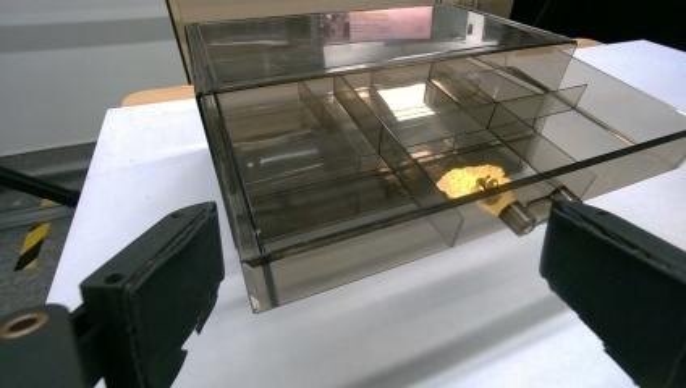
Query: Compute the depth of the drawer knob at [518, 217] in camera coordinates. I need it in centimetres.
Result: It's roughly 13.4 cm from the lens.
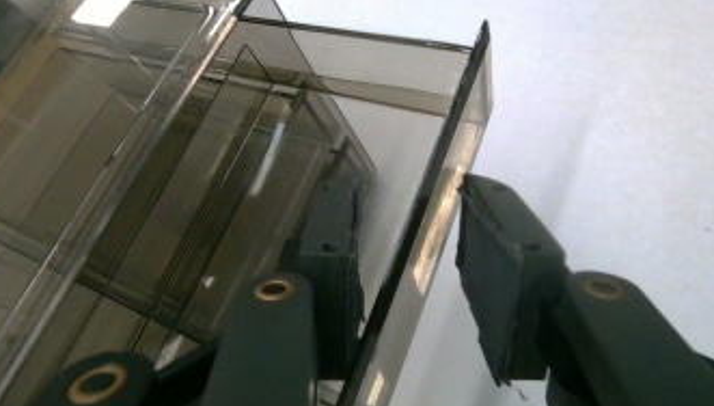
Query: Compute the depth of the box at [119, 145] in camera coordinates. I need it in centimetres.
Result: It's roughly 10.1 cm from the lens.
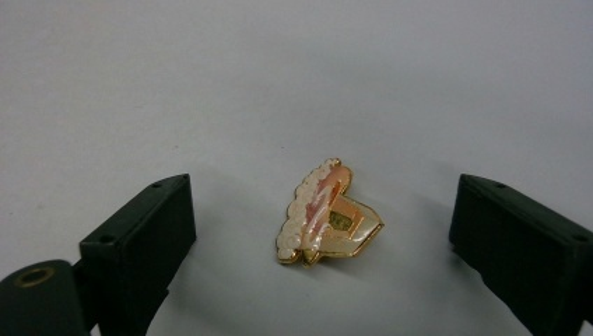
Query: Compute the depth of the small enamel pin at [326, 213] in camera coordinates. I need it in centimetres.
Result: It's roughly 9.5 cm from the lens.
